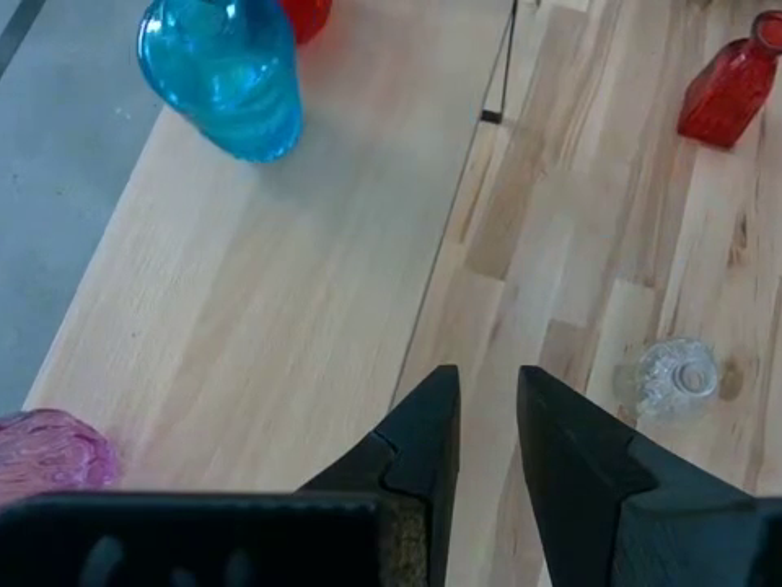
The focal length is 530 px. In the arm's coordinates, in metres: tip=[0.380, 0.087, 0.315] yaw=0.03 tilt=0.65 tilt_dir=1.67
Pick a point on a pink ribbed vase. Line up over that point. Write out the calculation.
Pink ribbed vase: pixel (36, 454)
Going straight down, the gripper lands at: (484, 442)
Error right in the image ≈ -0.201 m
Error up in the image ≈ -0.012 m
Image right, in the arm's axes = (cos(yaw), sin(yaw)) = (cos(0.03), sin(0.03)) = (1.000, 0.030)
Image up, in the arm's axes = (-sin(yaw), cos(yaw)) = (-0.030, 1.000)
Move = error right × image right + error up × image up = -0.201 × (1.000, 0.030) + (-0.012) × (-0.030, 1.000) = (-0.201, -0.018) m
Goal = tip + move = (0.380, 0.087) + (-0.201, -0.018) = (0.179, 0.069) m
Distance to move = √((-0.201)² + (-0.018)²) = 0.202 m
Lined up already (within 0.02 m)? 0.202 ≥ 0.02, so no
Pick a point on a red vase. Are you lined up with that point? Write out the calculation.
Red vase: pixel (727, 92)
Going straight down, the gripper lands at: (484, 442)
Error right in the image ≈ 0.203 m
Error up in the image ≈ 0.272 m
Image right, in the arm's axes = (cos(yaw), sin(yaw)) = (cos(0.03), sin(0.03)) = (1.000, 0.030)
Image up, in the arm's axes = (-sin(yaw), cos(yaw)) = (-0.030, 1.000)
Move = error right × image right + error up × image up = 0.203 × (1.000, 0.030) + 0.272 × (-0.030, 1.000) = (0.195, 0.278) m
Goal = tip + move = (0.380, 0.087) + (0.195, 0.278) = (0.575, 0.365) m
Distance to move = √(0.195² + 0.278²) = 0.340 m
Lined up (within 0.02 m)? 0.340 ≥ 0.02, so no
